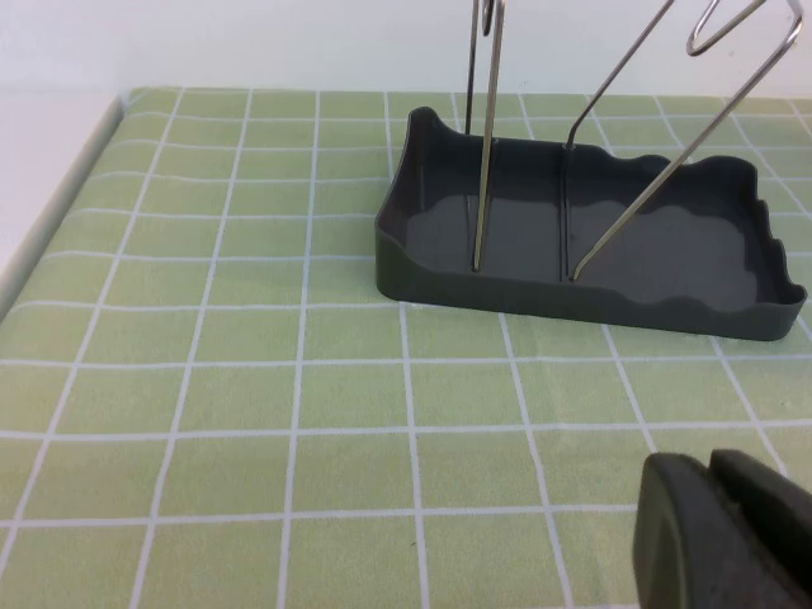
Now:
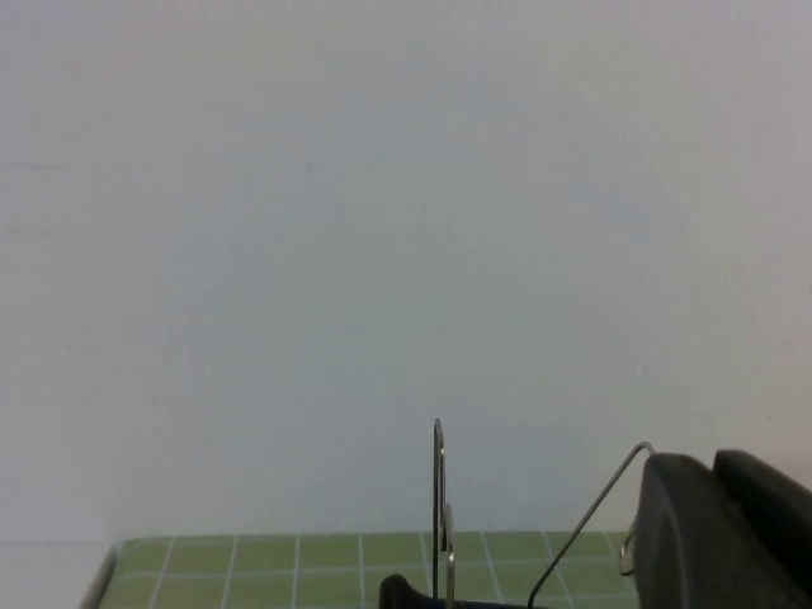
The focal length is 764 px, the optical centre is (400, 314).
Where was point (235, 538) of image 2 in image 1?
[250, 91]
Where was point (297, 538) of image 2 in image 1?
[317, 93]
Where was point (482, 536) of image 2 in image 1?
[519, 96]
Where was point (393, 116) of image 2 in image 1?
out of view
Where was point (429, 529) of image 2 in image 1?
[461, 89]
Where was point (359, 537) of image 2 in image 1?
[385, 94]
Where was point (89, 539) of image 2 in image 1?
[93, 85]
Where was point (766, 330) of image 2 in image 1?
out of view
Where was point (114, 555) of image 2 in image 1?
[121, 103]
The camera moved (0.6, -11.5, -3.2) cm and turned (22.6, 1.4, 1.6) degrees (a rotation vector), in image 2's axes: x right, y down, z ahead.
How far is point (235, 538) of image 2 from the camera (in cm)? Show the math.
Same point in image 1: (250, 91)
Lens distortion: small
Corrected for the turn = (250, 91) rotated by (-22.6, -1.4, -1.6) degrees = (234, 403)
Disparity in y = 403 - 538 = -135 px
Pixels from centre = 403 - 314 = 89 px
Depth = (focal length × move down - pixels from centre × move ahead) / disparity = (764 × (-11.5) - 89 × (-3.2)) / (-135) = (-8786 - (-284.8)) / (-135) = -8501.2 / (-135) = 63.0 cm
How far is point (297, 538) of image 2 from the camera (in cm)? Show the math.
Same point in image 1: (317, 93)
Lens distortion: small
Corrected for the turn = (317, 93) rotated by (-22.6, -1.4, -1.6) degrees = (299, 403)
Disparity in y = 403 - 538 = -135 px
Pixels from centre = 403 - 314 = 89 px
Depth = (focal length × move down - pixels from centre × move ahead) / disparity = (764 × (-11.5) - 89 × (-3.2)) / (-135) = (-8786 - (-284.8)) / (-135) = -8501.2 / (-135) = 63.0 cm
